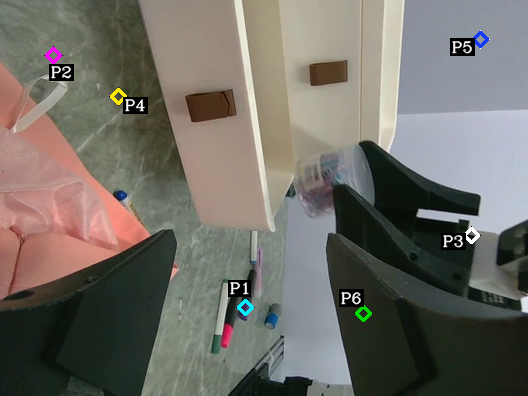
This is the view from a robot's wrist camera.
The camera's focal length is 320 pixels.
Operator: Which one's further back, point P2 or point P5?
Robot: Point P5 sits farther back.
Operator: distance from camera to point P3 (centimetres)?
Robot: About 28.4 cm from the camera.
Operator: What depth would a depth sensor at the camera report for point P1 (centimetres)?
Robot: 64.8 cm or so.
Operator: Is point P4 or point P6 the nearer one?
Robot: Point P6, I think.
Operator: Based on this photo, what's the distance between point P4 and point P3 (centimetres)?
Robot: Just about 35.7 cm.
